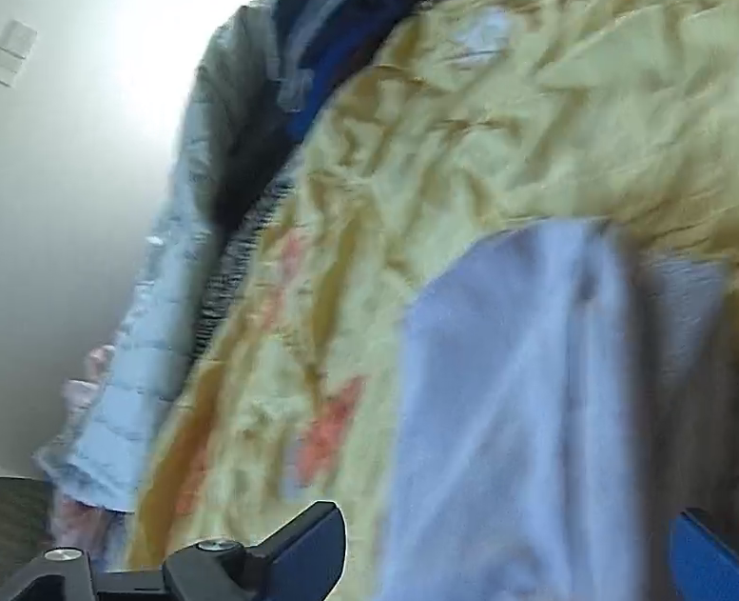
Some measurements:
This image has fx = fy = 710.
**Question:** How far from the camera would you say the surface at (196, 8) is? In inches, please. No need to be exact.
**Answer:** 74

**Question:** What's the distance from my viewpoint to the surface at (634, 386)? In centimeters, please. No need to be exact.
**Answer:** 18

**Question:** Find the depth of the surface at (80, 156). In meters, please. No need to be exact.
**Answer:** 1.92

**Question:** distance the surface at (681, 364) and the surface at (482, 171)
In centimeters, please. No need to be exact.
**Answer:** 20

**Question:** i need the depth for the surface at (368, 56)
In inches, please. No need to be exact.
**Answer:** 25

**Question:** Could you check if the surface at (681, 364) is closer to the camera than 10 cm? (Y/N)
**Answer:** N

